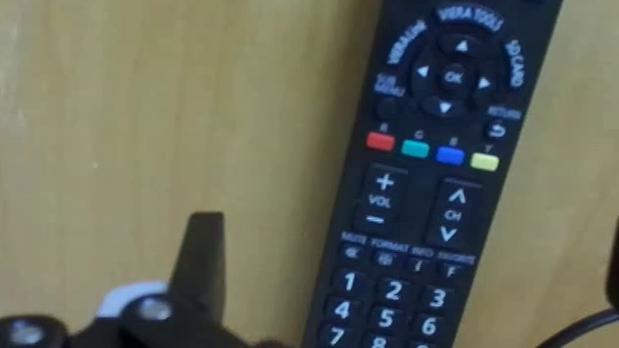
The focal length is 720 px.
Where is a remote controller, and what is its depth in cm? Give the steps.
Location: (431, 140)
Endpoints: (355, 120), (510, 162)
Size in the image = √((510 − 355)² + (162 − 120)²) = 161 px
Physical size ≈ 4.8 cm
Distance from the camera = focal length × physical size ÷ size in the image = 720 × 4.8 ÷ 161 = 21.5 cm
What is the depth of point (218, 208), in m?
0.249
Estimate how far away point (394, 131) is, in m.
0.214
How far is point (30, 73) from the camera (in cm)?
23.6
